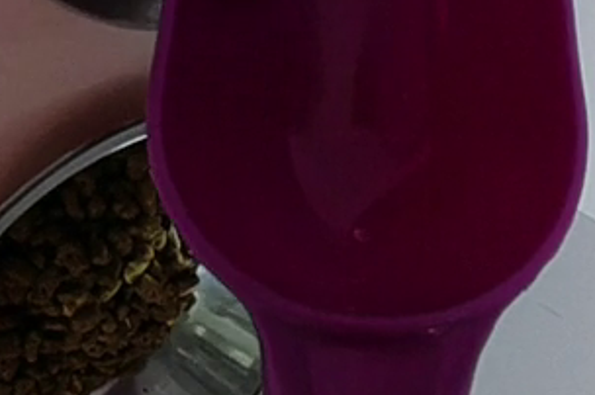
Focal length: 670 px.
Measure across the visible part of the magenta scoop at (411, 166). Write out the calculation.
Actual span ≈ 5.5 cm
Opposite edges: (153, 166), (584, 166)
Apparent span = 584 − 153 = 431 px
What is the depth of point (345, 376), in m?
0.069
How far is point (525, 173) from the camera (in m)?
0.091
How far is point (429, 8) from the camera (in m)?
0.114
